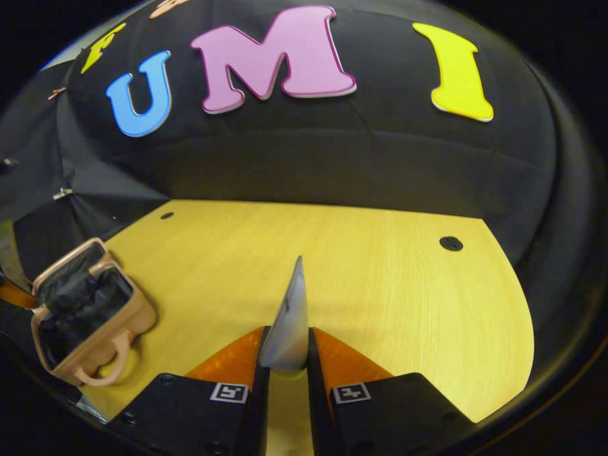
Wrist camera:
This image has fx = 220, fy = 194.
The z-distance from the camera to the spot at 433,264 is 34.5 centimetres.
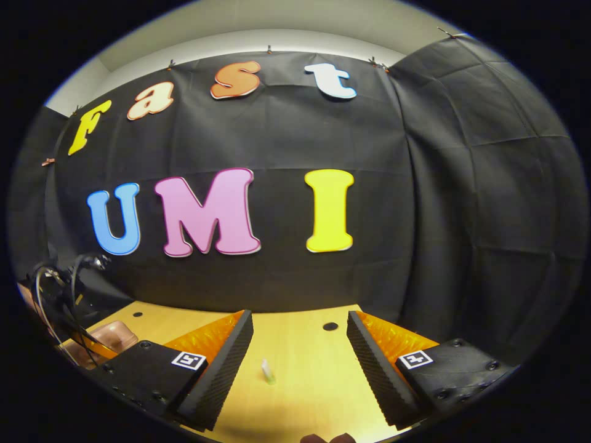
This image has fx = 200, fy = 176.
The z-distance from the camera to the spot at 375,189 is 64.2 centimetres.
